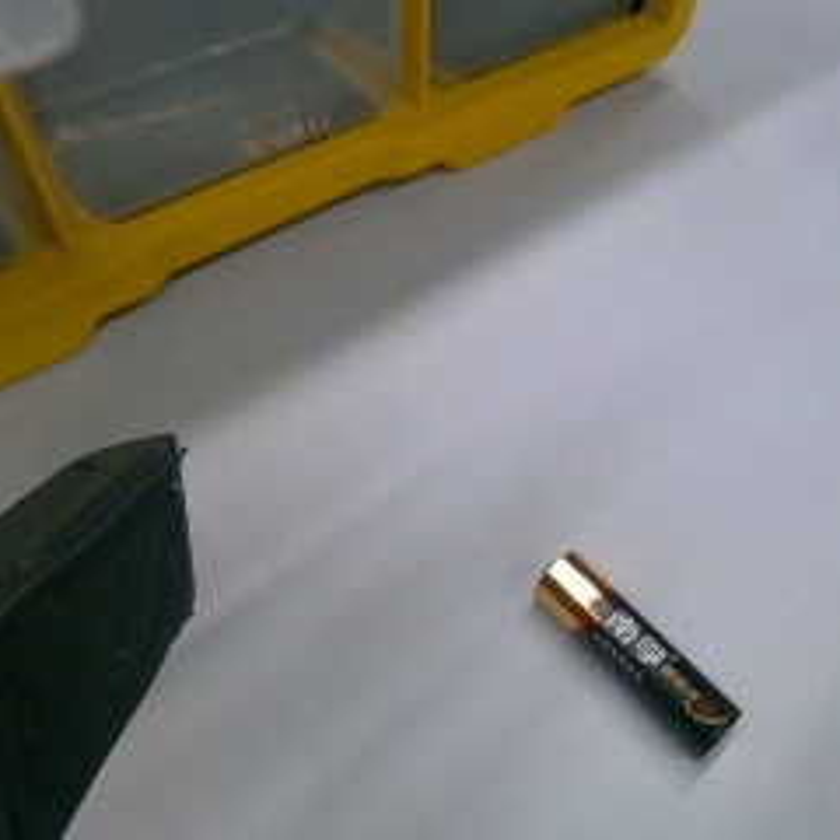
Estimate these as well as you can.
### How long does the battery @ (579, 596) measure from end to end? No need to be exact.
I'd put the battery @ (579, 596) at 5 cm.

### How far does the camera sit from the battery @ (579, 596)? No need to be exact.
Roughly 17 cm from the viewpoint.

